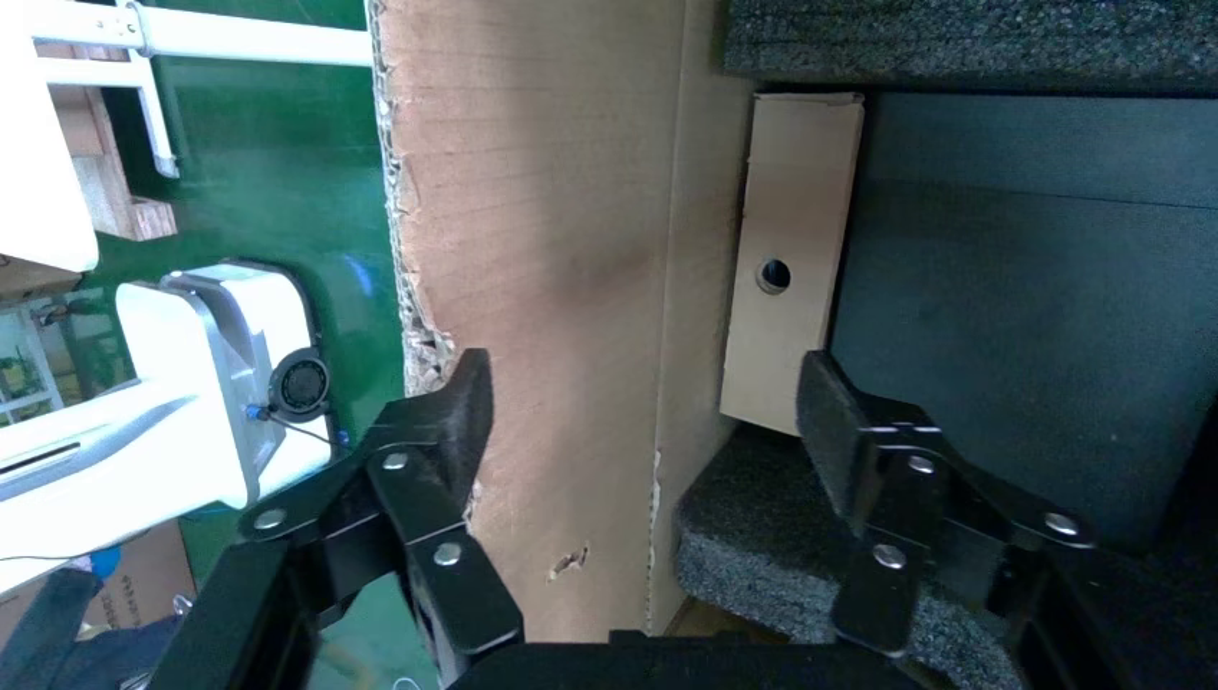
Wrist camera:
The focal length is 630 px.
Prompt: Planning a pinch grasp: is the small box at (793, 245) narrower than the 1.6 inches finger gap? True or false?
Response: False

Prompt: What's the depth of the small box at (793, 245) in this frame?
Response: It's about 0.316 metres away.

